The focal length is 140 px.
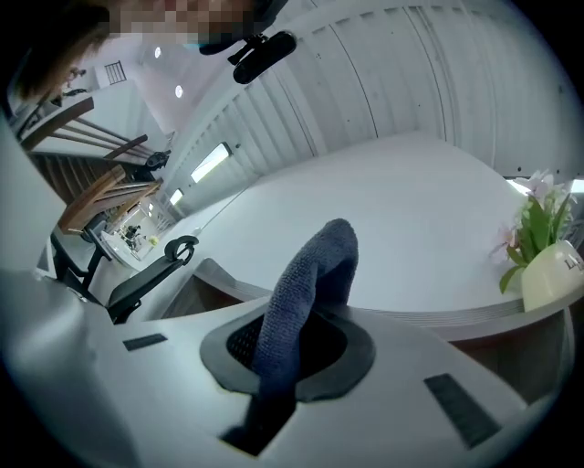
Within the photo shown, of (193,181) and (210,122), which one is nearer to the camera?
(210,122)

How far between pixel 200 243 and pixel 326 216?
886mm

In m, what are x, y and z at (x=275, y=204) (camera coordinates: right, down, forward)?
(-0.101, -0.149, 0.773)

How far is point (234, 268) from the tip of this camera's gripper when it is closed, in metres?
0.426

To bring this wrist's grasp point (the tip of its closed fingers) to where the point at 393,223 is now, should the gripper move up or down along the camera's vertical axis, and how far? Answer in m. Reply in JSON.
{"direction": "up", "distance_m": 0.071}

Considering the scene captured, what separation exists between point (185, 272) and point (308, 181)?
89.6 cm

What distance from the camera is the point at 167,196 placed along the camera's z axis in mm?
2872

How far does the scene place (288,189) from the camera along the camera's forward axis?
0.866 m

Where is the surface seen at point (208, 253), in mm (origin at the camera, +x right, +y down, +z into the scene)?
(-458, 126, 678)

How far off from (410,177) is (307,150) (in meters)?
1.077

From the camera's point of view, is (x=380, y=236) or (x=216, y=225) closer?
(x=380, y=236)

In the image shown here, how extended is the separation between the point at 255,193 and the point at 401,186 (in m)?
1.080

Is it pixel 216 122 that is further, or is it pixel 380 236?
pixel 216 122

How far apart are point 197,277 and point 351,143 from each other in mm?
1433

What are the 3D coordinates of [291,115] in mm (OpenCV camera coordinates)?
(-13, -1079, 1079)

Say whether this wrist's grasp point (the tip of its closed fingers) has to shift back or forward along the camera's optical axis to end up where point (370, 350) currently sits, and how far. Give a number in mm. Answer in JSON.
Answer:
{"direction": "back", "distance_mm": 65}

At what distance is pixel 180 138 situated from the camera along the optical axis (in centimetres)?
156.9

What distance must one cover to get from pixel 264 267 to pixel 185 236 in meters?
0.481

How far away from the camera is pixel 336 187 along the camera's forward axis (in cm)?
60.5

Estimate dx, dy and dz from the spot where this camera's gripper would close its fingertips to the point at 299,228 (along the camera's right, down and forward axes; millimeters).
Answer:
(31, -58, 377)

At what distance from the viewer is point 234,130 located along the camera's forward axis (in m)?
1.339

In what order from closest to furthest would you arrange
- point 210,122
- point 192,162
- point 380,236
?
1. point 380,236
2. point 210,122
3. point 192,162

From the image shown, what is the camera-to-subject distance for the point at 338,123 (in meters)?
1.007

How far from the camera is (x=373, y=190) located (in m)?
0.461

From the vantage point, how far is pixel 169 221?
3.271 m

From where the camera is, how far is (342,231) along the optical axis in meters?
0.080

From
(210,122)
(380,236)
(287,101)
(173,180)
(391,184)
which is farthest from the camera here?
(173,180)
